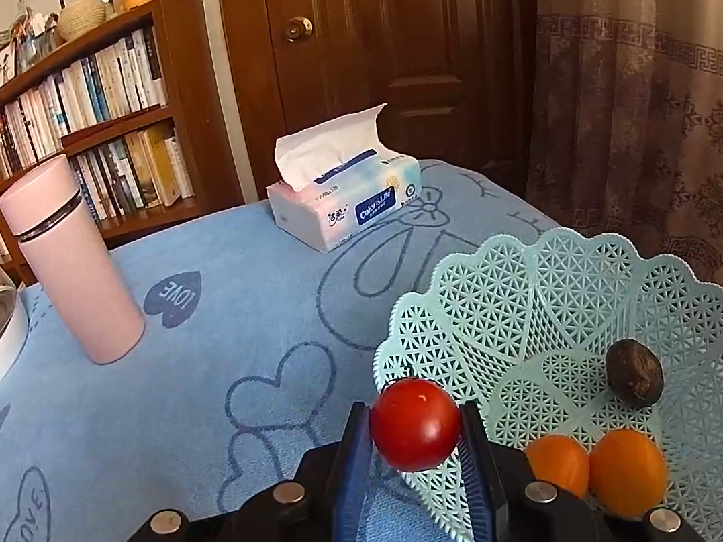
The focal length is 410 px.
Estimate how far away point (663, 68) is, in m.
0.609
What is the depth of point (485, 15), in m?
0.871
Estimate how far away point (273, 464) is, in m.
0.205
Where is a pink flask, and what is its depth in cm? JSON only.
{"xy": [99, 303], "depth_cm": 24.6}
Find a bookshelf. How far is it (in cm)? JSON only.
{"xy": [177, 21], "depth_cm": 64.6}
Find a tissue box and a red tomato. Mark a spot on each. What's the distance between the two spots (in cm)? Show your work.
Tissue box: at (375, 182), depth ≈ 36.4 cm
Red tomato: at (416, 424), depth ≈ 10.6 cm
Offset in the image plane ≈ 15.0 cm
Depth offset = 36.4 − 10.6 = 25.8 cm
Total distance = √(offset in the image plane² + depth offset²) = √(15.0² + 25.8²) = 29.8 cm
